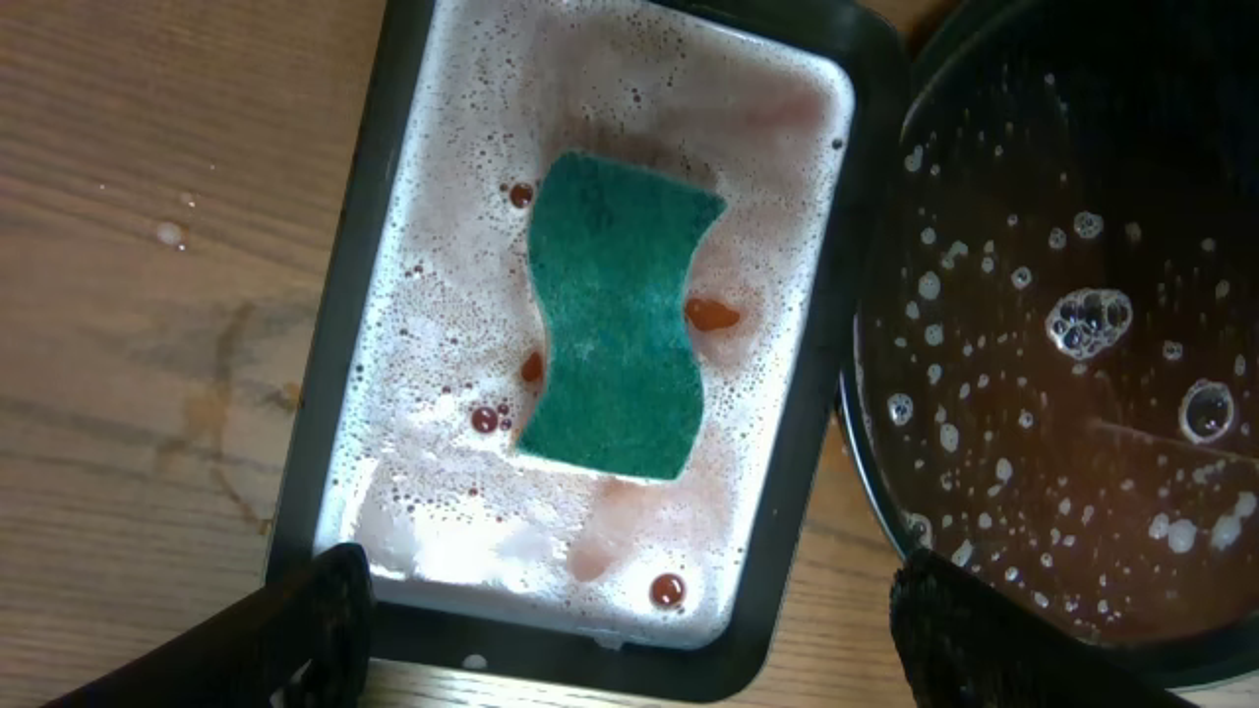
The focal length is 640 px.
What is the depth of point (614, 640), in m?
0.268
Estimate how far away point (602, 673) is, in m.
0.255
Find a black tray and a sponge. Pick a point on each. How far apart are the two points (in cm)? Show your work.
Black tray: pixel (429, 638), depth: about 24.6 cm
Sponge: pixel (622, 219), depth: about 23.4 cm
Gap across the image: about 17.6 cm
Depth gap = 24.6 - 23.4 = 1.2 cm
Straight-line distance = sqrt(gap across the image^2 + depth gap^2) = sqrt(17.6^2 + 1.2^2) = 17.6 cm
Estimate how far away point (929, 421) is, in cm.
28.8
